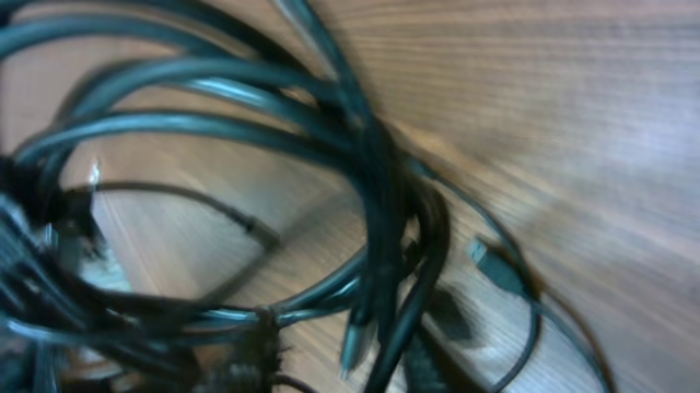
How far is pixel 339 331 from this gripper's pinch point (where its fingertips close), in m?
0.216

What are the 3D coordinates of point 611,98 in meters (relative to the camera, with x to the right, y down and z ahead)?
(0.137, -0.050, 0.182)

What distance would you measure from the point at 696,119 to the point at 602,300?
96 millimetres

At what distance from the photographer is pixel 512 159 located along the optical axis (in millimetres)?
213

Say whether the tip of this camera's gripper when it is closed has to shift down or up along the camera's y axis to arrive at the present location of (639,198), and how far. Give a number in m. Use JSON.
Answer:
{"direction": "up", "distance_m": 0.033}

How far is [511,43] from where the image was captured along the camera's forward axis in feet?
0.705

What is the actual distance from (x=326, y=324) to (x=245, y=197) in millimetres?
167

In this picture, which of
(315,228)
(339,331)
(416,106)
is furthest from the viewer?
(315,228)

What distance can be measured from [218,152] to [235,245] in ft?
0.384

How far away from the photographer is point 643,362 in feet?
0.560

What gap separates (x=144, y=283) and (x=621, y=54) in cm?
64.3

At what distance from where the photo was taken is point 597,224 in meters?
0.184

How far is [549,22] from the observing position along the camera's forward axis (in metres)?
0.202

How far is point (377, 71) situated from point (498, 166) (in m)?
0.122

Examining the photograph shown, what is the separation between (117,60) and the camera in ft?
2.295

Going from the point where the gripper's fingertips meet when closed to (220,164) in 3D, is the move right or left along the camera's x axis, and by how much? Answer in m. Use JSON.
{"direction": "left", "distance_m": 0.152}

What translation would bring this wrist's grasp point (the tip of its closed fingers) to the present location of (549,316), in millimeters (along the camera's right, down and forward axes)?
(114, 33, 102)

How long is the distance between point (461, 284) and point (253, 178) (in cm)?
24.4

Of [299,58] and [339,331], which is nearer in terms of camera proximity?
[339,331]

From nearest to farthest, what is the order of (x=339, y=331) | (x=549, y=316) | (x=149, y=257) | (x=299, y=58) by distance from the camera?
(x=549, y=316)
(x=339, y=331)
(x=299, y=58)
(x=149, y=257)

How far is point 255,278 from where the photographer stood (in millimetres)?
375

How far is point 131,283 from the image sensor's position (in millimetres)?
603

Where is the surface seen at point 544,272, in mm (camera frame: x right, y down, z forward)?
(112, 44, 200)

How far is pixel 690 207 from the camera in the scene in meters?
0.162

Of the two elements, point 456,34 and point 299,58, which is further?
point 299,58

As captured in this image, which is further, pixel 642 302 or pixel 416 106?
pixel 416 106

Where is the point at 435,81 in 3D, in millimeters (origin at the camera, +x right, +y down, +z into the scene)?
(62, -79, 247)
